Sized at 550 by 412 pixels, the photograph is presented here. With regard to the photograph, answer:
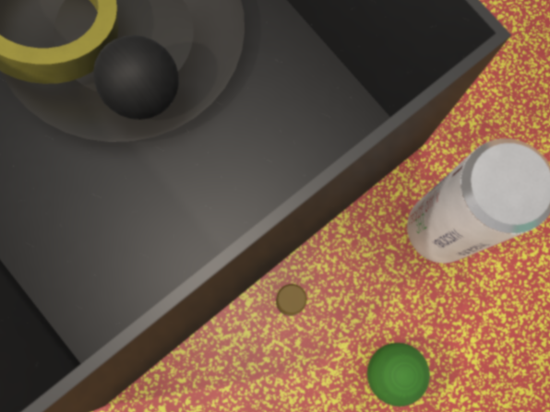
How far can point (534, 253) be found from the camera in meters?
0.43

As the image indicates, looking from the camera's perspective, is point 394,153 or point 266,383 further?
point 266,383

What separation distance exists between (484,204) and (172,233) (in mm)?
226

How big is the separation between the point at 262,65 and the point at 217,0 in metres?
0.06

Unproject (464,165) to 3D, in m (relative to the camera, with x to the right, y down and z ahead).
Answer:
(0.102, -0.022, 0.311)

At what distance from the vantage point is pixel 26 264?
424 millimetres

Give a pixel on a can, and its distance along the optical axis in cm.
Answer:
(484,202), 30.2 cm

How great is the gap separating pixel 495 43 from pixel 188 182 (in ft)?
0.79

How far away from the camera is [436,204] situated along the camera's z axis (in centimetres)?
35.6

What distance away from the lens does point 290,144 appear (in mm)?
446

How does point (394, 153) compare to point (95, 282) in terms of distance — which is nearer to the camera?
point (394, 153)

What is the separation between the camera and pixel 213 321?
41.9 centimetres

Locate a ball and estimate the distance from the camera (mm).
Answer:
(136, 76), 390 mm

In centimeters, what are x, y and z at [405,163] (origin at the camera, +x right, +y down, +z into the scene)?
(10.1, -3.3, 44.7)

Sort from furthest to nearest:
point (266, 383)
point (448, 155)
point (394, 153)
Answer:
point (448, 155), point (266, 383), point (394, 153)

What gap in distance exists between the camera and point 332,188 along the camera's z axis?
11.56 inches

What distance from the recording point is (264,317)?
1.377ft

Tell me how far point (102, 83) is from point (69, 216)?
10.1 cm

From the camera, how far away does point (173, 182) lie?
1.437 ft
